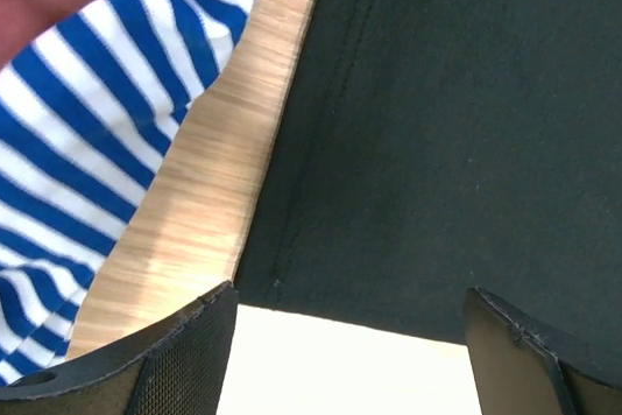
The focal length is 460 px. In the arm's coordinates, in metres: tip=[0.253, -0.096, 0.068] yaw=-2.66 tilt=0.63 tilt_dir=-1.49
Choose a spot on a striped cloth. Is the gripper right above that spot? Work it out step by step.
Striped cloth: at (89, 107)
Spot straight below the gripper: (318, 243)
Offset right in the picture ≈ -0.060 m
Offset up in the picture ≈ 0.060 m
Picture right, in the arm's axes = (cos(yaw), sin(yaw)) = (cos(-2.66), sin(-2.66)) = (-0.886, -0.463)
Picture up, in the arm's axes = (-sin(yaw), cos(yaw)) = (0.463, -0.886)
Move = offset right × picture right + offset up × picture up = -0.060 × (-0.886, -0.463) + 0.060 × (0.463, -0.886) = (0.081, -0.025) m
Goal = tip + move = (0.253, -0.096) + (0.081, -0.025) = (0.334, -0.121) m
Length of the move = √(0.081² + (-0.025)²) = 0.085 m
Lined up (within 0.02 m)? 0.085 ≥ 0.02, so no
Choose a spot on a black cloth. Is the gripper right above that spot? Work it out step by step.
Black cloth: at (510, 126)
Spot straight below the gripper: (318, 243)
Offset right in the picture ≈ 0.089 m
Offset up in the picture ≈ 0.049 m
Picture right, in the arm's axes = (cos(yaw), sin(yaw)) = (cos(-2.66), sin(-2.66)) = (-0.886, -0.463)
Picture up, in the arm's axes = (-sin(yaw), cos(yaw)) = (0.463, -0.886)
Move = offset right × picture right + offset up × picture up = 0.089 × (-0.886, -0.463) + 0.049 × (0.463, -0.886) = (-0.056, -0.085) m
Goal = tip + move = (0.253, -0.096) + (-0.056, -0.085) = (0.197, -0.181) m
Length of the move = √((-0.056)² + (-0.085)²) = 0.102 m
Lined up (within 0.02 m)? 0.102 ≥ 0.02, so no
